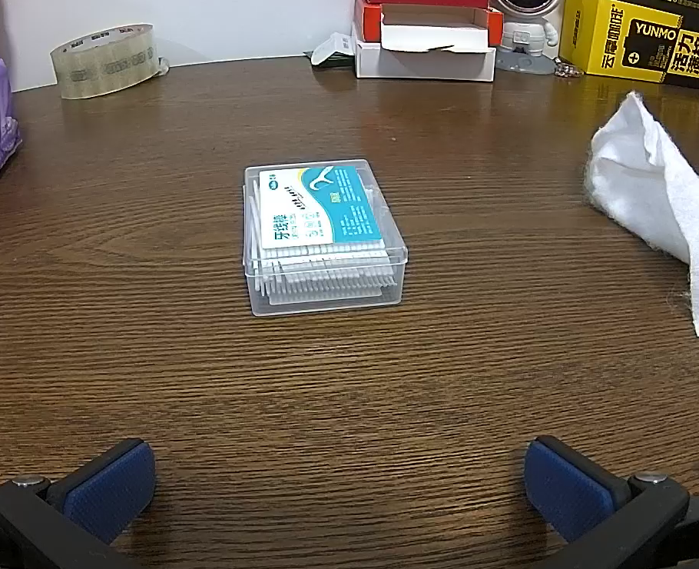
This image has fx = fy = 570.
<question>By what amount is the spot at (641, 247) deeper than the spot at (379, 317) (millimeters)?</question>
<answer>44</answer>
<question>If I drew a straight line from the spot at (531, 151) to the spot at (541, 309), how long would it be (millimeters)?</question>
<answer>165</answer>
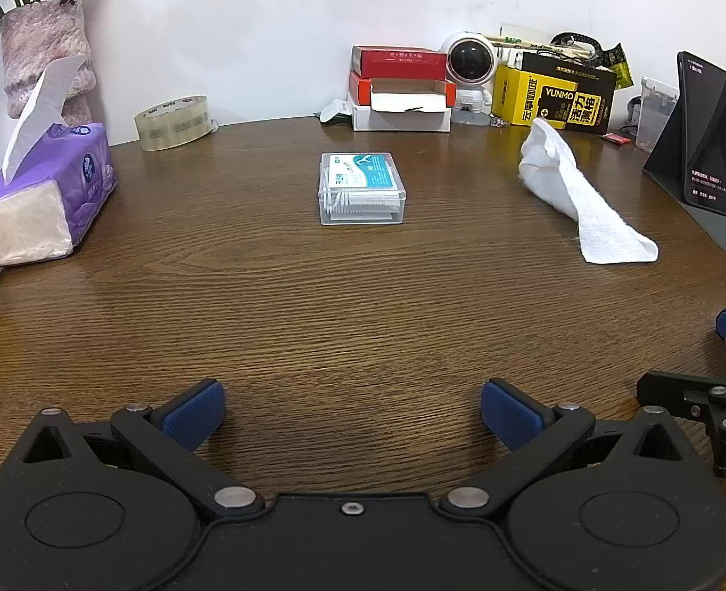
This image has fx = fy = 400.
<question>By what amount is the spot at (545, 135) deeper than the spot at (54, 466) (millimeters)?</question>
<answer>219</answer>
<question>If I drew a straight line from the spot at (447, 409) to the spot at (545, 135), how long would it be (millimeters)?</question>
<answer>239</answer>
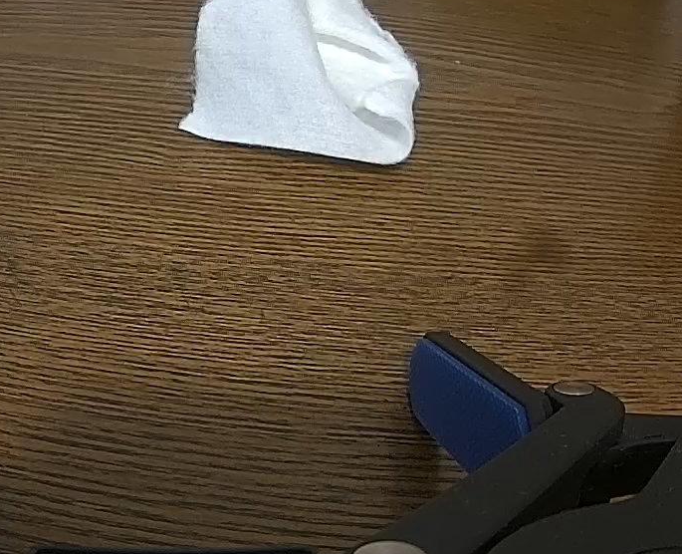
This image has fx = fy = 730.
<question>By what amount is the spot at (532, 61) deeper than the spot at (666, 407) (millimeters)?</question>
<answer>109</answer>
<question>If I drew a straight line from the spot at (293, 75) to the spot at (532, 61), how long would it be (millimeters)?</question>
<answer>116</answer>
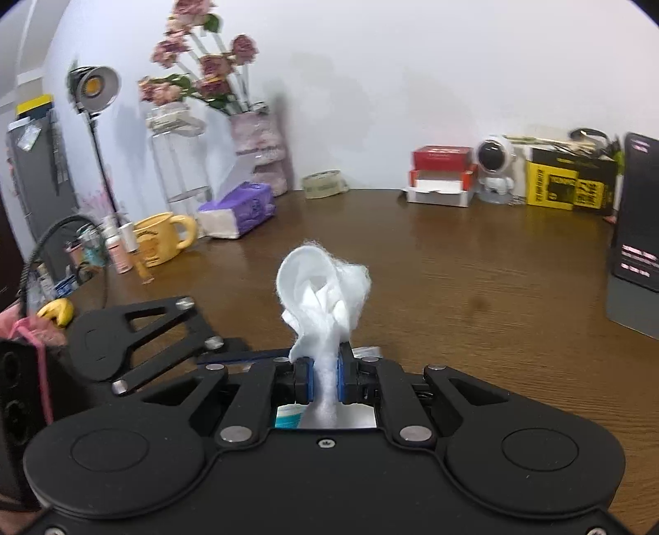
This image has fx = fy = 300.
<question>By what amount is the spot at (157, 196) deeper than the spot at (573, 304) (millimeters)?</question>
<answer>1032</answer>
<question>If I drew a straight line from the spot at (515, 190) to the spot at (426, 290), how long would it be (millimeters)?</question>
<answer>395</answer>
